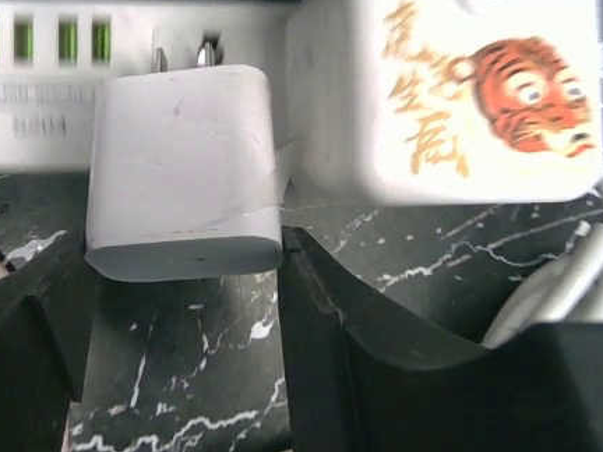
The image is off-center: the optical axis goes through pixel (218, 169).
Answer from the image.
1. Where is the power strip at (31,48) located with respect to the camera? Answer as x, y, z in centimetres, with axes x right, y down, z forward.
(-4.9, -3.2, 15.9)
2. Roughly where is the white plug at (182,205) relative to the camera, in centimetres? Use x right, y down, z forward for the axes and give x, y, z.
(-0.8, 0.8, 12.9)
